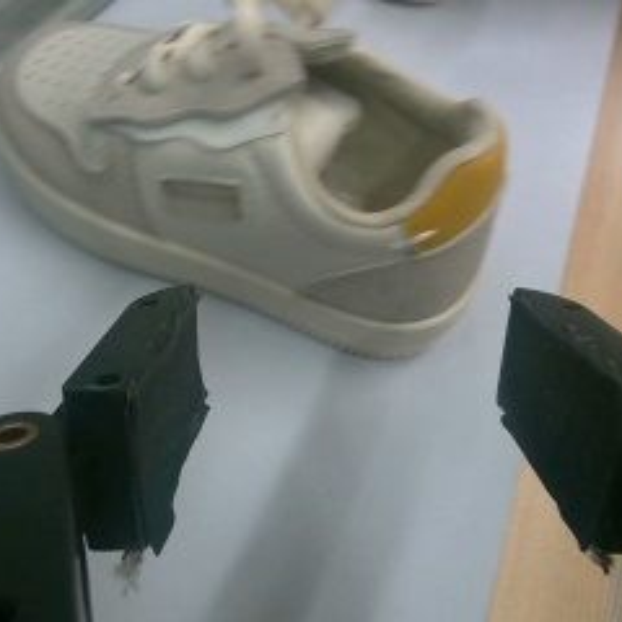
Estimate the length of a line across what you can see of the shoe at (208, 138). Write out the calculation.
Physical size ≈ 14.9 cm
Opposite edges: (8, 63), (486, 244)
Size in the image = √((486 − 8)² + (244 − 63)²) = 511 px
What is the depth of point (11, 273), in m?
0.169
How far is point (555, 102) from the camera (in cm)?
25.7
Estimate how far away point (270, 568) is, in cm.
13.8
